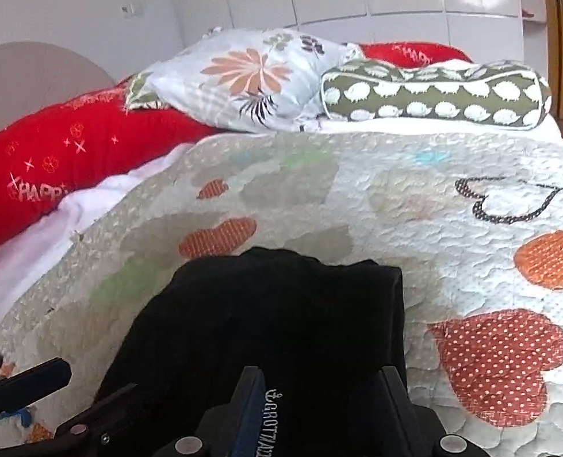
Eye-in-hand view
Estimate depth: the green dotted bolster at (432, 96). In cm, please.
About 53.1 centimeters.
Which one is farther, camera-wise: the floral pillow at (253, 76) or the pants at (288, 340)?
The floral pillow.
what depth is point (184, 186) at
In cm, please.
About 53.0 centimeters.
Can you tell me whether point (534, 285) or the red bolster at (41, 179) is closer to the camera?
Point (534, 285).
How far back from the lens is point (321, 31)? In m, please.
About 1.882 meters.
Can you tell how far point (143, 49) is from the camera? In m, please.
About 1.929 meters.
